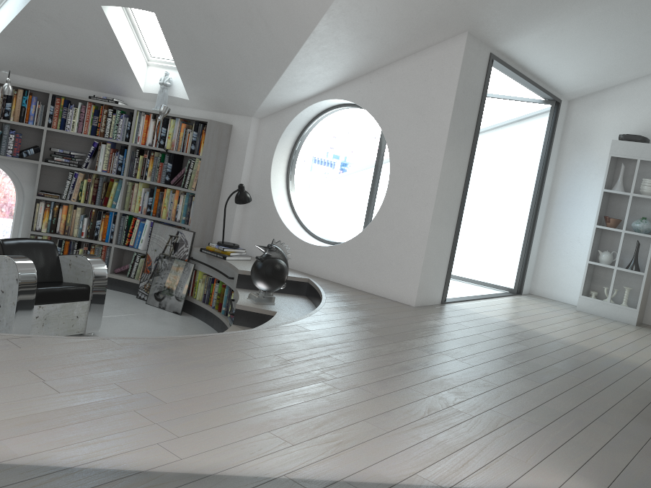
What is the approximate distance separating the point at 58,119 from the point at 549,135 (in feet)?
18.6

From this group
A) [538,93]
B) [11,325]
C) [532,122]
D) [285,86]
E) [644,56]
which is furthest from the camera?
[532,122]

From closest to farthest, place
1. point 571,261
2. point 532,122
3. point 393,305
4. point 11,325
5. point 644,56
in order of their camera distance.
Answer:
1. point 11,325
2. point 393,305
3. point 644,56
4. point 571,261
5. point 532,122

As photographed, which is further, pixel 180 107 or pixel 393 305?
pixel 180 107

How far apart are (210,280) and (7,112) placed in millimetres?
2805

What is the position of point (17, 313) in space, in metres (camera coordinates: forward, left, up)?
(4.79, 2.30, -0.52)

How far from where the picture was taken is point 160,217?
278 inches

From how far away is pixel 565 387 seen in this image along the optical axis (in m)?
3.96

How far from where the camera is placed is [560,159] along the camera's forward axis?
7.94 m

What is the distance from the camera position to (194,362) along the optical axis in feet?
10.3

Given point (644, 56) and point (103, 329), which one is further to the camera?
point (644, 56)

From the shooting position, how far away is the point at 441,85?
5599mm

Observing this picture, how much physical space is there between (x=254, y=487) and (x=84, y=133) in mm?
5853

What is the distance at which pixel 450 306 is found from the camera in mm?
6074

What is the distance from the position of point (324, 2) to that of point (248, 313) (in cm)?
254

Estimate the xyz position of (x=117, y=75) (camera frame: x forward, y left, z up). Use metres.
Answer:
(6.97, 2.30, 1.87)

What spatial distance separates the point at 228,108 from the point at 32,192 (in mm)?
2470

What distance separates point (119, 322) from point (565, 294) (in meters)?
5.22

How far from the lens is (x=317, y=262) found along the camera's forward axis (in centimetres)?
637

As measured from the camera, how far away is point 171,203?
22.9 feet

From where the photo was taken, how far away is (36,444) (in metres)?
2.07

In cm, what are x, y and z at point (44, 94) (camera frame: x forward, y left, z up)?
(706, 315, 167)

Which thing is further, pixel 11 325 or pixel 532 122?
pixel 532 122
